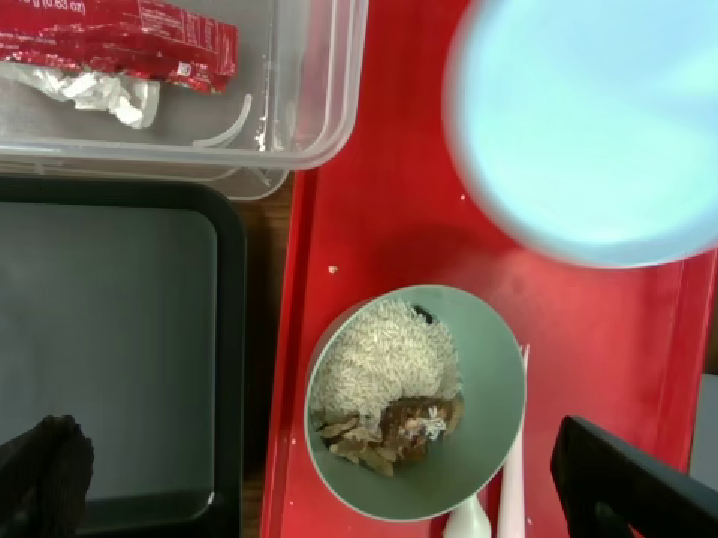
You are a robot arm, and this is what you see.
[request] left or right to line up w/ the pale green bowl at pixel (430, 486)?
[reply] Right
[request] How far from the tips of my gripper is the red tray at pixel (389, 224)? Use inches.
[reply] Approx. 7.5 inches
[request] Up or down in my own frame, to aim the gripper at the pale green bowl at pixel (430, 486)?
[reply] Down
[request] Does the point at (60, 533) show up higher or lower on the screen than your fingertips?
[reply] Lower
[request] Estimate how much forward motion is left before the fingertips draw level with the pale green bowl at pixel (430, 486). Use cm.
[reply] Approx. 11.1 centimetres
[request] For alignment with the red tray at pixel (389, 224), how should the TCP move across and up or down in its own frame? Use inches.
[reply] 1.5 inches right and 1.0 inches down
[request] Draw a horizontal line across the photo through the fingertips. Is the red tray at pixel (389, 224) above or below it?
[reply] Above
